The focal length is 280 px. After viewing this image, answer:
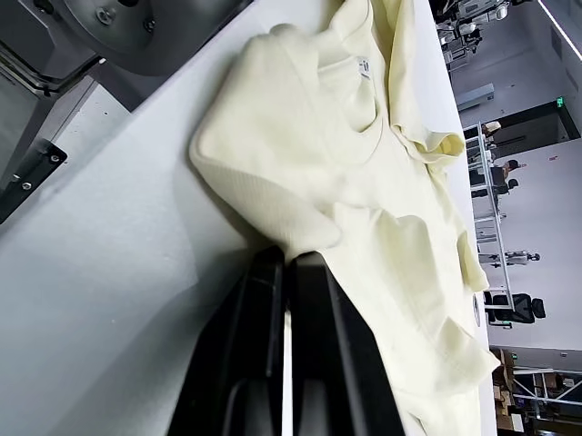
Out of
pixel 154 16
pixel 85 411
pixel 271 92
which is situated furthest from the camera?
pixel 154 16

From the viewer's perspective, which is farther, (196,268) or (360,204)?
(360,204)

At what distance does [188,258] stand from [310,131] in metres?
0.068

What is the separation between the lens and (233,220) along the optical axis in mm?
86

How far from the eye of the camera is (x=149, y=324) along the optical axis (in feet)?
0.232

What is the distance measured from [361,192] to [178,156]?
0.364ft

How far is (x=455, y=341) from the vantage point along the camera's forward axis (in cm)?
21.0

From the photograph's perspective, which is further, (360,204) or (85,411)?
(360,204)

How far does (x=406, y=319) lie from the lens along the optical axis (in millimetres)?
185

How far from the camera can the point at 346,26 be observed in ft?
0.537

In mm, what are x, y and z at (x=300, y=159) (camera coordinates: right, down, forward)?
(4, -29, 107)

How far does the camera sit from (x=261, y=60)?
8.5 cm

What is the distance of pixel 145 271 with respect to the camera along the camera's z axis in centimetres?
7.1

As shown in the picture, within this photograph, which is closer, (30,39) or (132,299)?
(132,299)

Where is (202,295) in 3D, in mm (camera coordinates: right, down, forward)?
(-25, 18, 80)

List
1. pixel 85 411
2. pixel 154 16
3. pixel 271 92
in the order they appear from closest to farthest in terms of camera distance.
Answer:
pixel 85 411, pixel 271 92, pixel 154 16

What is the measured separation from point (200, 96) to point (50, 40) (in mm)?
155

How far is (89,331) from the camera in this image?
0.209 feet

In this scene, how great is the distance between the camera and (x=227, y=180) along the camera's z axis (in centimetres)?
8.0

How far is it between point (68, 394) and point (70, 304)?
0.020 meters

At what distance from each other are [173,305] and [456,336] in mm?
215

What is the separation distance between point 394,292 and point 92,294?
0.158 metres

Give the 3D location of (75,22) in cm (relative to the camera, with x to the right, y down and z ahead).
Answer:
(-11.2, -11.1, 14.1)
